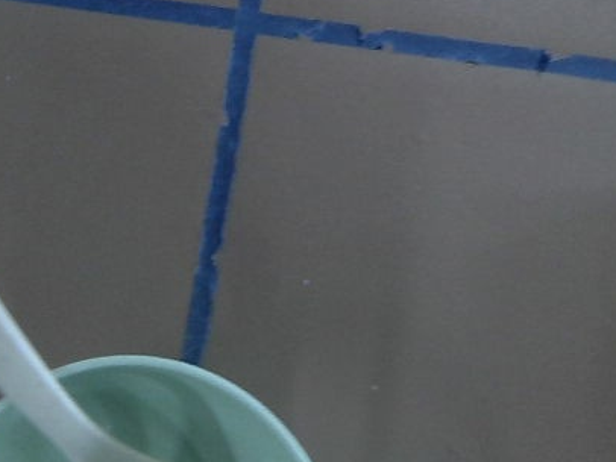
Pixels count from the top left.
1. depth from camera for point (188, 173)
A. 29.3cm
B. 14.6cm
A
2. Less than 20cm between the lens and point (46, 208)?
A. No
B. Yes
A
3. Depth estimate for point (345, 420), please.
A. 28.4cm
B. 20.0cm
A
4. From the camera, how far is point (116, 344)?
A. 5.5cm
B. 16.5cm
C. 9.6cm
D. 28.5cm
D
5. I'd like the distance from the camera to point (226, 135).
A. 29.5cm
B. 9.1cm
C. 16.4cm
A
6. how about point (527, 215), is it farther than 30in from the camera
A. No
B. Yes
A
